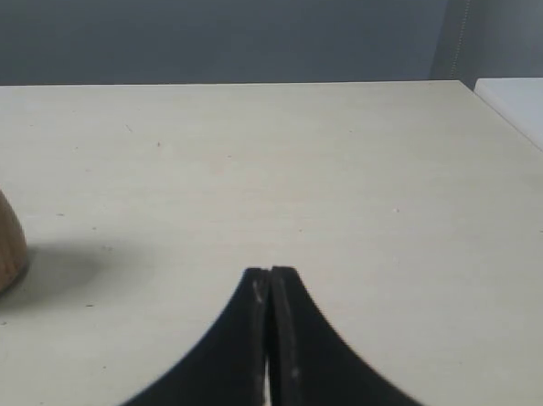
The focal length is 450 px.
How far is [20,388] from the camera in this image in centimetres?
28.1

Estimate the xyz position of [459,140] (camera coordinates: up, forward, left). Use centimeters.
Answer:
(7.5, 53.8, -22.5)

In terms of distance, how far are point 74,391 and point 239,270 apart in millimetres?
137

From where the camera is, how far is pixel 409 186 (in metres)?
0.46

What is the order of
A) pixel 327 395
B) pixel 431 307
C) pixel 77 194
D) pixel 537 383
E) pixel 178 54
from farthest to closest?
pixel 178 54, pixel 77 194, pixel 431 307, pixel 537 383, pixel 327 395

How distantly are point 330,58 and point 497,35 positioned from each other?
1.131 ft

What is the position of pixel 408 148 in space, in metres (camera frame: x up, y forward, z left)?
(0.064, 0.522, -0.159)

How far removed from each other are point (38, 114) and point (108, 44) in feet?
1.10

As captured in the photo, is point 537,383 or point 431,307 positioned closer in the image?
point 537,383

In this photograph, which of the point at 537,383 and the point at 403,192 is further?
the point at 403,192

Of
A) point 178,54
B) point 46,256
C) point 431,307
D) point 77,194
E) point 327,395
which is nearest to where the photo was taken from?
point 327,395

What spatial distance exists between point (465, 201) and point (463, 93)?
275 millimetres

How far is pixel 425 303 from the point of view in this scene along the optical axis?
339 mm

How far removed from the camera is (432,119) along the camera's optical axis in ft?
1.91

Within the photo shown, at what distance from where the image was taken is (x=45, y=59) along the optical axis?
85.2cm

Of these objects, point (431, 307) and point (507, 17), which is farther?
point (507, 17)

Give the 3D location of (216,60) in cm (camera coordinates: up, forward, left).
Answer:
(28.5, 88.8, 11.0)

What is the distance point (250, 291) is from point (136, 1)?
0.84m

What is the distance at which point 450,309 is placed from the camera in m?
0.34

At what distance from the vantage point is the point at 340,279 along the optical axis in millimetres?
356

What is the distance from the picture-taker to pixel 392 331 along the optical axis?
1.045 feet

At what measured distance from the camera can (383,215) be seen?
0.42 metres

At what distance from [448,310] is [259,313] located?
28.2cm
